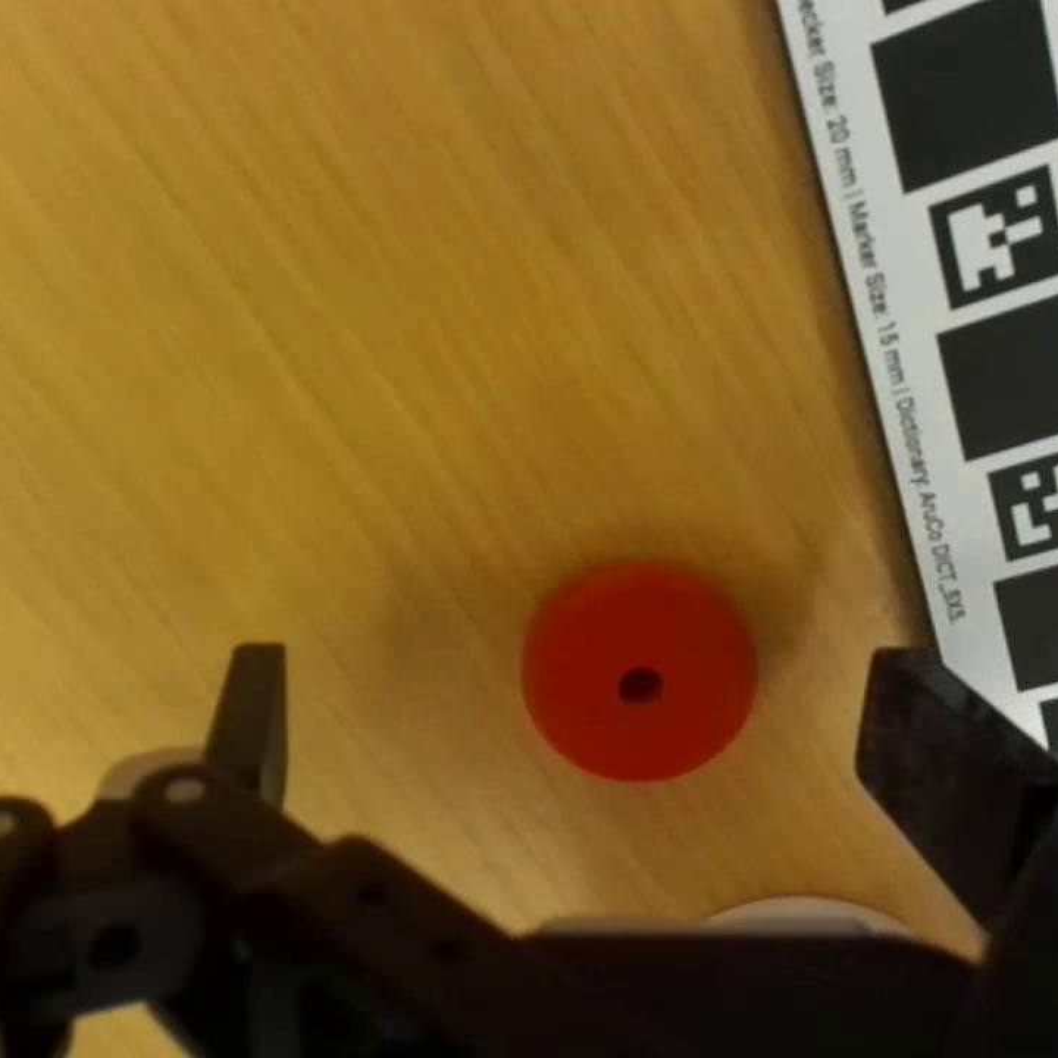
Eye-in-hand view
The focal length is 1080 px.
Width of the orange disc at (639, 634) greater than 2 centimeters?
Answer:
Yes.
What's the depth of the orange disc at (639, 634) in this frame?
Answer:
16.9 centimeters, roughly.
